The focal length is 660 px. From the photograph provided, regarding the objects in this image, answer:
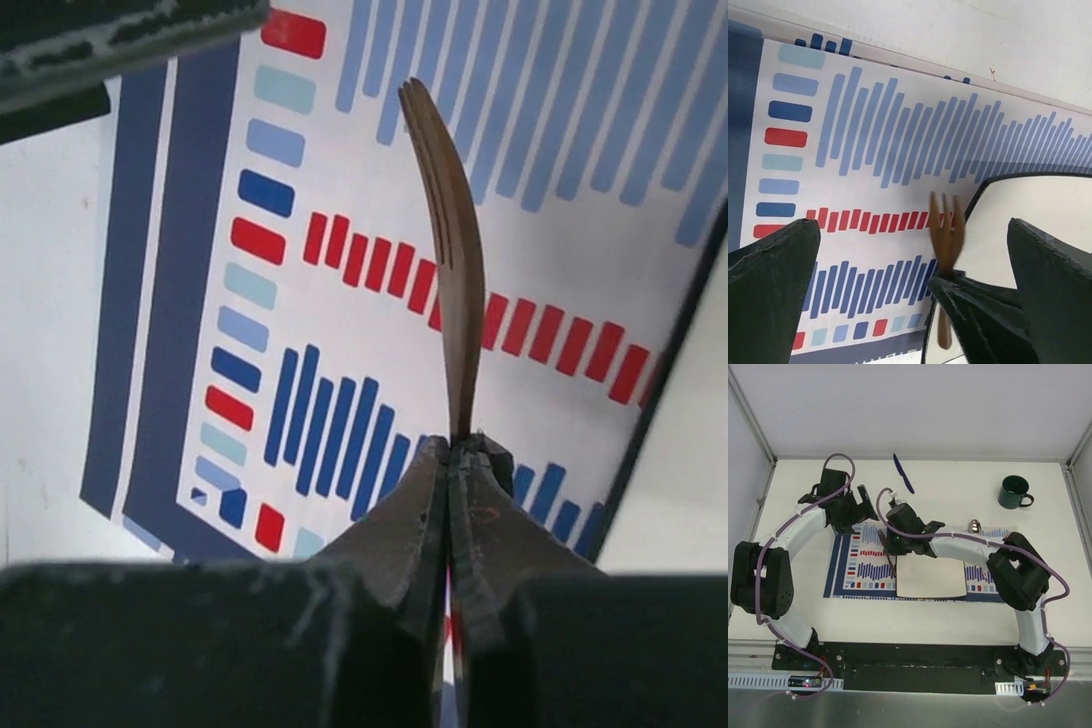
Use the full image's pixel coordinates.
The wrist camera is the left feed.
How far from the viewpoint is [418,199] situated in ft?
0.617

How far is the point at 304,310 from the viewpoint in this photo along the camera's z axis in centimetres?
22.2

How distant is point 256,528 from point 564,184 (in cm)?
17.4

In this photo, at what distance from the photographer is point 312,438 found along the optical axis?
23.3 cm

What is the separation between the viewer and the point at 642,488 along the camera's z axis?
0.537ft

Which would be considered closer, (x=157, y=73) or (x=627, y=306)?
(x=627, y=306)

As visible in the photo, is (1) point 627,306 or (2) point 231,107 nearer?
(1) point 627,306

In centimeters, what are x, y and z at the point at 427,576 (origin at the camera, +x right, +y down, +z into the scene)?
(0.7, 2.3, 7.1)

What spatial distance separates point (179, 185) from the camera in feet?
0.790

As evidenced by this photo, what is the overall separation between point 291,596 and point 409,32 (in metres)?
0.178

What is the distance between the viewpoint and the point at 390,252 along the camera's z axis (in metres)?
0.198

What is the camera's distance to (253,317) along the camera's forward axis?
0.235 meters

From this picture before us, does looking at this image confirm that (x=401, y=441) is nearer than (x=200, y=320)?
Yes

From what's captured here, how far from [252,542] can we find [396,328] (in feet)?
0.374

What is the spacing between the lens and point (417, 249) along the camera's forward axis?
0.192 m

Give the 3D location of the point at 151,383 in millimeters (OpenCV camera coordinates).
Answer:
(-85, 7, 275)

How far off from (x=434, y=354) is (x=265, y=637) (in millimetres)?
169
